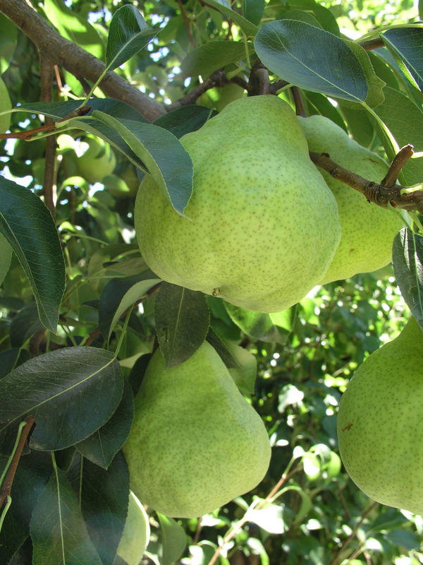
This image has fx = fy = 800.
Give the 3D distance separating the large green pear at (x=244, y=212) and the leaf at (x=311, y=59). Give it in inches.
3.5 in

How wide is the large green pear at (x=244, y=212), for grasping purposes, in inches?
3.6 in

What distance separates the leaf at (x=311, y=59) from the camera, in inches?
14.8 in

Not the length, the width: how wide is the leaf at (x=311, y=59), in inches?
1.1 in

